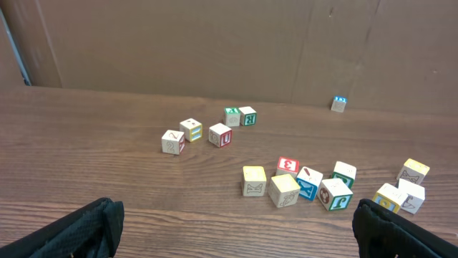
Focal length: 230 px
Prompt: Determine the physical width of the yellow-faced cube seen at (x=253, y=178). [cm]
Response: 3.2 cm

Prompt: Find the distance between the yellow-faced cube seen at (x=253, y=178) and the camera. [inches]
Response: 12.4 in

